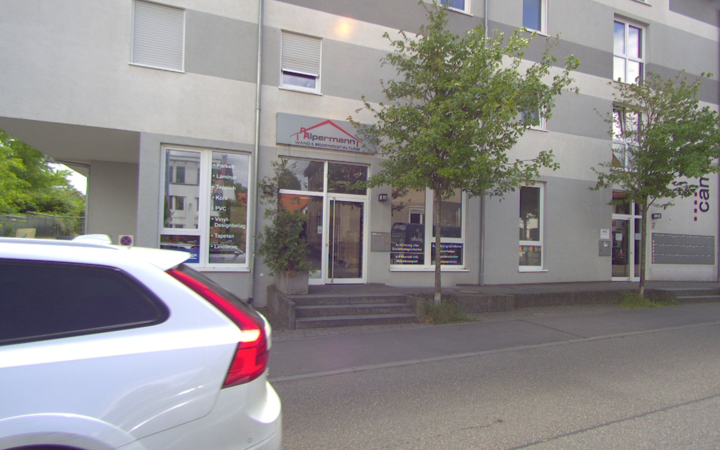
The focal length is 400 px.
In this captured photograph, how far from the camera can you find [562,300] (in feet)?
34.8

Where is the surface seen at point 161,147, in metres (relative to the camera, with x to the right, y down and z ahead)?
(-4.28, -1.60, 8.63)

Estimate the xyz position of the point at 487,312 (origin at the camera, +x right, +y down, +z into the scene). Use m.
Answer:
(2.79, 1.84, 8.89)

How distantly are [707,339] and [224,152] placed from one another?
394 inches

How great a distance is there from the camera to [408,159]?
872 cm

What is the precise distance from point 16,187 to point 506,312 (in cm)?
3311

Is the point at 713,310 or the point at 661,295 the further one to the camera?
the point at 661,295

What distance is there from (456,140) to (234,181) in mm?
4989

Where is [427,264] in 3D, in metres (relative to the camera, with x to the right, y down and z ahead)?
(1.86, 1.04, 11.08)

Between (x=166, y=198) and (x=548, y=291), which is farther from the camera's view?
(x=548, y=291)

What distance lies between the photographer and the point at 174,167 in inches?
345

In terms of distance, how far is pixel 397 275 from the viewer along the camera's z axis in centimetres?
1052

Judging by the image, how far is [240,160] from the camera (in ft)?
30.3

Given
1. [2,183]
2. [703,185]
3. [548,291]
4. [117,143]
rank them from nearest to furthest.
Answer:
[117,143] < [548,291] < [703,185] < [2,183]

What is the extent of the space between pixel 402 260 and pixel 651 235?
9487 mm

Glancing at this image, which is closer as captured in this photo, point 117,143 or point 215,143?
point 215,143

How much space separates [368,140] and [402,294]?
3.20 m

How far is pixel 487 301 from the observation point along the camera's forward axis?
9.27 meters

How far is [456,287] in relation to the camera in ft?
32.4

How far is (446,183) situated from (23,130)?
931 cm

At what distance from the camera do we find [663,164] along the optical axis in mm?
10153

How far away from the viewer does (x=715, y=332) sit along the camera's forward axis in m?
7.44

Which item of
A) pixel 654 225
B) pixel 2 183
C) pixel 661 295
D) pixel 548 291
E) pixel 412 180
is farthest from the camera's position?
pixel 2 183
